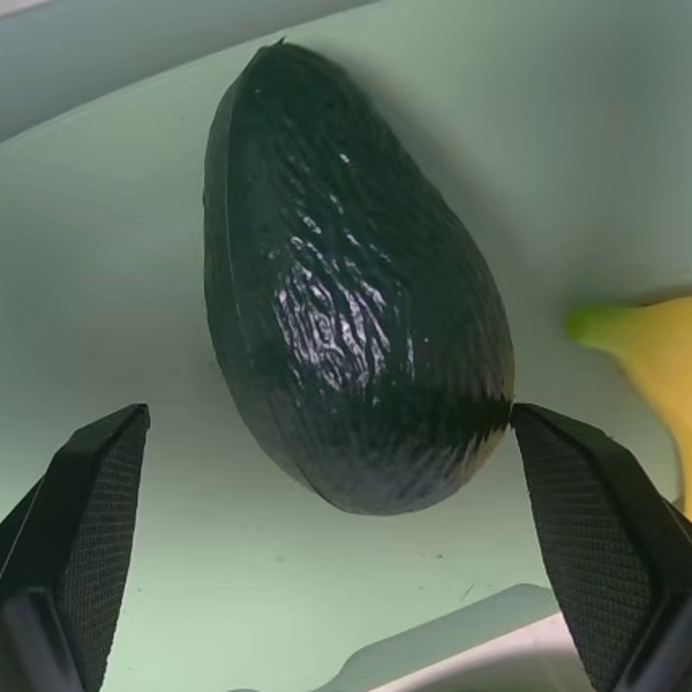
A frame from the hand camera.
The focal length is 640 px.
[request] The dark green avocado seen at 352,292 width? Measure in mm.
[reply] Approx. 52 mm
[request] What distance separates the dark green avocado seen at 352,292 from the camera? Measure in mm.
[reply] Approx. 107 mm
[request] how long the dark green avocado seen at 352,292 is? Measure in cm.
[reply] Approx. 8.7 cm
